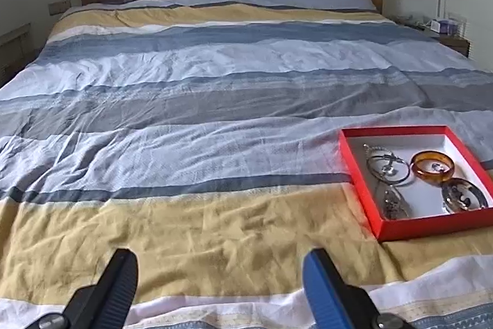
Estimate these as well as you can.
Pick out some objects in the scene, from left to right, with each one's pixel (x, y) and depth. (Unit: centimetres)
- silver jewelry: [388, 167]; 48.6 cm
- silver jewelry: [392, 206]; 42.0 cm
- amber bangle: [435, 168]; 47.2 cm
- tissue box: [447, 27]; 165.4 cm
- wooden nightstand: [459, 44]; 161.7 cm

